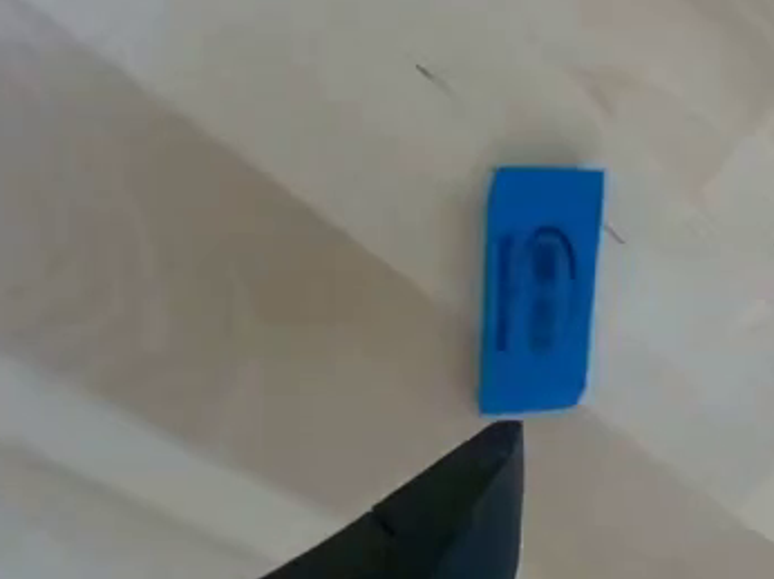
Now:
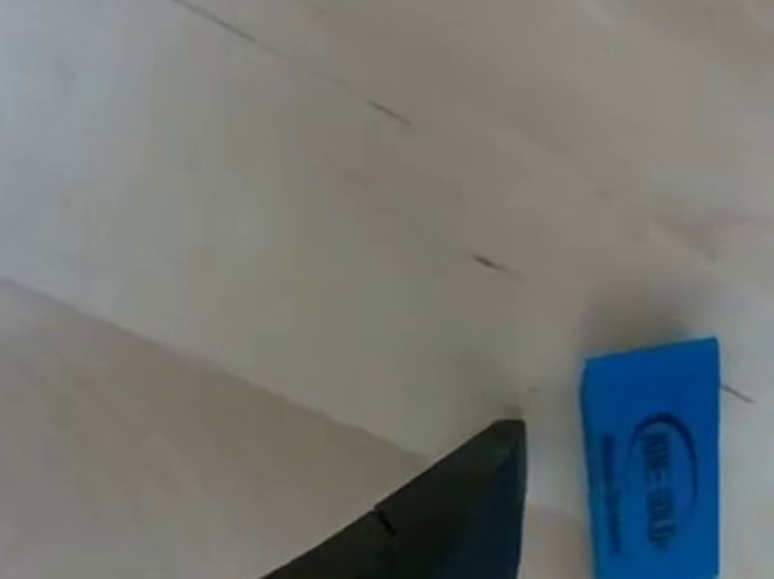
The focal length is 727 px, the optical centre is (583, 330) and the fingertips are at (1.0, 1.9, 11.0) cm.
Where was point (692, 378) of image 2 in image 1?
[580, 204]
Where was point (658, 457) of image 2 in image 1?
[546, 268]
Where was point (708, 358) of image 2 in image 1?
[594, 189]
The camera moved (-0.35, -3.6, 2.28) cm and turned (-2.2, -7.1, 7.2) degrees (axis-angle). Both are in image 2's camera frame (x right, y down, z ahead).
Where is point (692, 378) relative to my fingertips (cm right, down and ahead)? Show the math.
In image 1: (580, 204)
Lens distortion: small
With the camera's turn undone = (580, 204) rotated by (2.2, 7.1, -7.2) degrees = (653, 170)
Disparity in y = 170 - 378 = -208 px
Pixels from centre = 170 - 330 = -160 px
Depth = (focal length · move down - pixels from centre · move ahead) / disparity = (727 · (-3.6) - (-160) · 2.28) / (-208) = (-2617.2 - (-364.8)) / (-208) = -2252.4 / (-208) = 10.8 cm
Right of the camera = (x - centre x) · depth / focal length = (692 - 583) · 10.8 / 727 = 1.6 cm
Down from the camera = (y - centre y) · depth / focal length = (378 - 330) · 10.8 / 727 = 0.7 cm
From the fingertips = (right, down, depth) - fingertips = (1.6, 0.7, 10.8) - (1.0, 1.9, 11.0) = (0.6, -1.2, -0.2) cm
Is that point where the fingertips would close? maybe
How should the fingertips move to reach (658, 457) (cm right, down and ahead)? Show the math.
In image 1: (546, 268)
Lens distortion: small
With the camera's turn undone = (546, 268) rotated by (2.2, 7.1, -7.2) degrees = (627, 239)
Disparity in y = 239 - 457 = -218 px
Pixels from centre = 239 - 330 = -91 px
Depth = (focal length · move down - pixels from centre · move ahead) / disparity = (727 · (-3.6) - (-91) · 2.28) / (-218) = (-2617.2 - (-207.48)) / (-218) = -2409.72 / (-218) = 11.1 cm
Right of the camera = (x - centre x) · depth / focal length = (658 - 583) · 11.1 / 727 = 1.1 cm
Down from the camera = (y - centre y) · depth / focal length = (457 - 330) · 11.1 / 727 = 1.9 cm
From the fingertips = (right, down, depth) - fingertips = (1.1, 1.9, 11.1) - (1.0, 1.9, 11.0) = (0.1, 0.0, 0.1) cm
Is that point where the fingertips would close? yes
